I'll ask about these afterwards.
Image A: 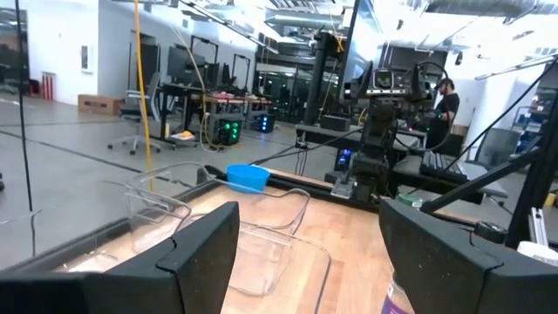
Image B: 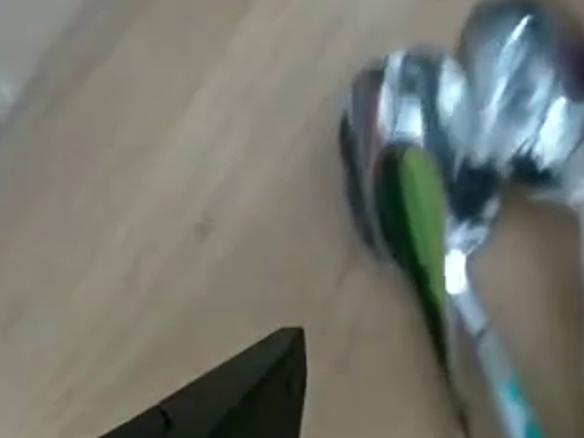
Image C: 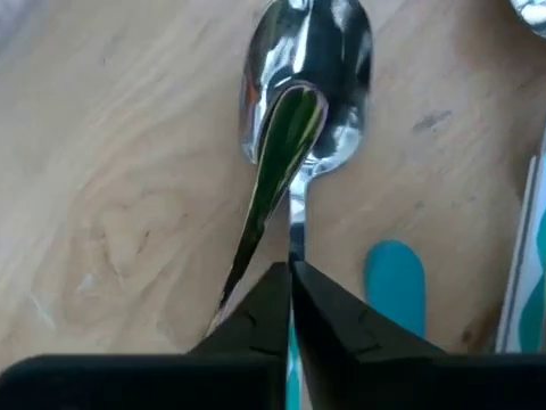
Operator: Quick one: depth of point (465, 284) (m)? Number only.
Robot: 0.13
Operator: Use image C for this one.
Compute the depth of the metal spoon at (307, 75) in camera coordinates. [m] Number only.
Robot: 0.10
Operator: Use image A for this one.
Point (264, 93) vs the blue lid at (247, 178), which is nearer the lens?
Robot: blue lid at (247, 178)
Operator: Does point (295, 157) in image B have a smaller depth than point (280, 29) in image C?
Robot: no
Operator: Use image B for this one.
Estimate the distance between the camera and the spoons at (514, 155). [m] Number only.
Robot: 0.14
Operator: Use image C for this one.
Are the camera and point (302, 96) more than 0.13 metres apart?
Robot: no
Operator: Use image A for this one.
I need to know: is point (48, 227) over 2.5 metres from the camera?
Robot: no
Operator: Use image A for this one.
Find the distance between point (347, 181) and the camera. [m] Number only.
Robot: 0.88
